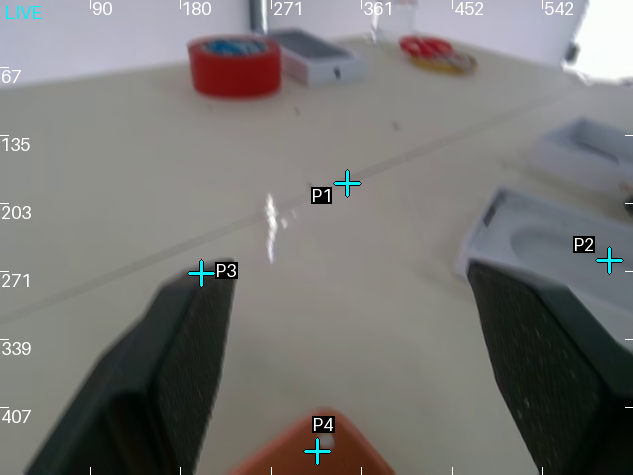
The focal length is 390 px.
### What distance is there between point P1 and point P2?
The distance from point P1 to point P2 is 184 millimetres.

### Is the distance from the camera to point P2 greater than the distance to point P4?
yes

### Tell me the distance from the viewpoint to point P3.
Along the camera's viewing axis, point P3 is 90 millimetres out.

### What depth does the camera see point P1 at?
The distance between the lens and point P1 is 311 millimetres.

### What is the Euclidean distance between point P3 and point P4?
The straight-line distance between point P3 and point P4 is 87 millimetres.

